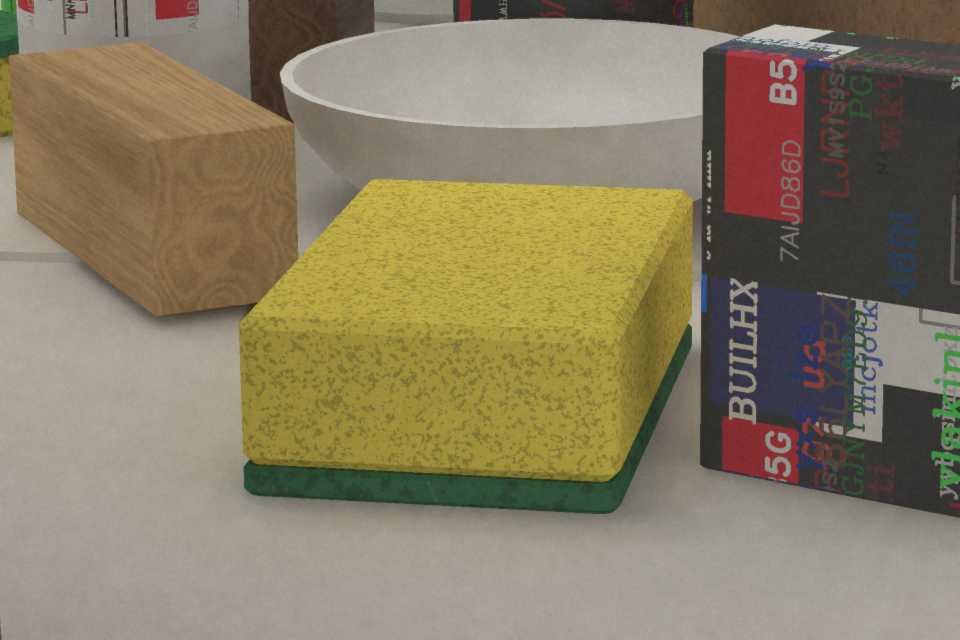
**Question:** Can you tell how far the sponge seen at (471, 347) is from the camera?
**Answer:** Depth: 610 mm.

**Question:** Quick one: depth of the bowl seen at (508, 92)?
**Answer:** Estimated at 874 mm.

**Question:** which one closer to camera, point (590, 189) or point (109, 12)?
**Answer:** Point (590, 189).

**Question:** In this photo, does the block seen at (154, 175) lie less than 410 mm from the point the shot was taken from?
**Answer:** no

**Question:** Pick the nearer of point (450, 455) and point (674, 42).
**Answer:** Point (450, 455), it seems.

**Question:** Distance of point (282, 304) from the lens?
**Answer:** 626 mm or so.

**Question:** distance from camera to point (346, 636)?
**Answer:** I'd estimate 559 mm.

